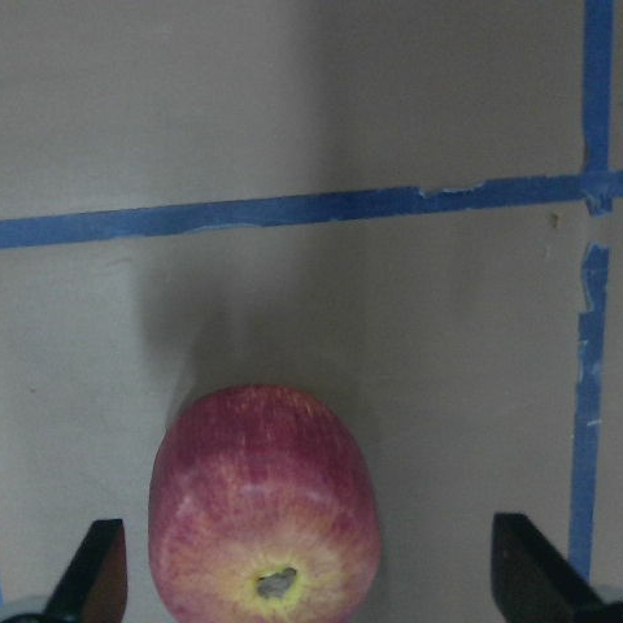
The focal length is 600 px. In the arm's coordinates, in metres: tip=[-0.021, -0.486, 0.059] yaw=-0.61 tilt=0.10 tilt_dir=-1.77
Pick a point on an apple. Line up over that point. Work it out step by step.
Apple: at (264, 535)
Where the gripper would land: (302, 519)
Gap right in the image ≈ -0.011 m
Gap up in the image ≈ -0.004 m
Image right, in the arm's axes = (cos(yaw), sin(yaw)) = (cos(-0.61), sin(-0.61)) = (0.820, -0.573)
Image up, in the arm's axes = (-sin(yaw), cos(yaw)) = (0.573, 0.820)
Move = gap right * image right + gap up * image up = -0.011 * (0.820, -0.573) + (-0.004) * (0.573, 0.820) = (-0.011, 0.003) m
Goal = tip + move = (-0.021, -0.486) + (-0.011, 0.003) = (-0.032, -0.483) m
Distance to move = sqrt((-0.011)^2 + 0.003^2) = 0.011 m
Lined up to begin with (within 0.02 m)? 0.011 < 0.02, so yes
